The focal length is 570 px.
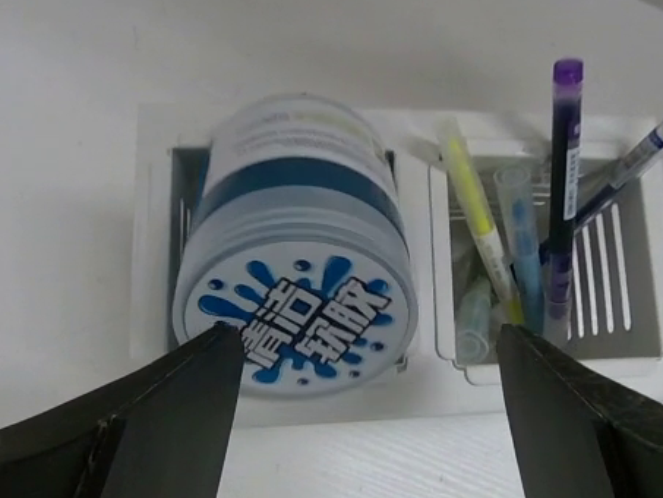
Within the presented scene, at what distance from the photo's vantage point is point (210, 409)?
0.407 ft

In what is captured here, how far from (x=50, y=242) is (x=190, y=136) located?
0.523ft

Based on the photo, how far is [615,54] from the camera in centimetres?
35.6

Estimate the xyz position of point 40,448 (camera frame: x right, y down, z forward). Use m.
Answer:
(-0.036, 0.025, 0.073)

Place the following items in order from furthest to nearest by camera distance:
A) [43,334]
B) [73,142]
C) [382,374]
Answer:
[73,142], [43,334], [382,374]

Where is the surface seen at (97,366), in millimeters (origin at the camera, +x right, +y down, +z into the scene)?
(-120, 61, 305)

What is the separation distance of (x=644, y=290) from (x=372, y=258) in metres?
0.109

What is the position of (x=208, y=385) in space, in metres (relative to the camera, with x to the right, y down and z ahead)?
(-0.026, 0.029, 0.125)

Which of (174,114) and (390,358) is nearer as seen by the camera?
(390,358)

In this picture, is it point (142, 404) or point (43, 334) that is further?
point (43, 334)

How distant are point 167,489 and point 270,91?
274 millimetres

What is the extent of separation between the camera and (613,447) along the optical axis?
0.070m

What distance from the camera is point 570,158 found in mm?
196

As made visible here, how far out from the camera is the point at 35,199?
0.322 meters

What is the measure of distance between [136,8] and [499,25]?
0.715 feet

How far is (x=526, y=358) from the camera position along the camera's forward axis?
11.5cm

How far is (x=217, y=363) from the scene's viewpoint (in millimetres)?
131

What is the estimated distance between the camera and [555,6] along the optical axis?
0.361 meters

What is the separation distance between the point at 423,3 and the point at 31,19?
22.7 centimetres

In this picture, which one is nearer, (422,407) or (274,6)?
(422,407)

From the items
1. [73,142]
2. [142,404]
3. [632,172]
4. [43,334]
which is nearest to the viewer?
[142,404]

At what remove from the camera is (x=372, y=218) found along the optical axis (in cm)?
15.5
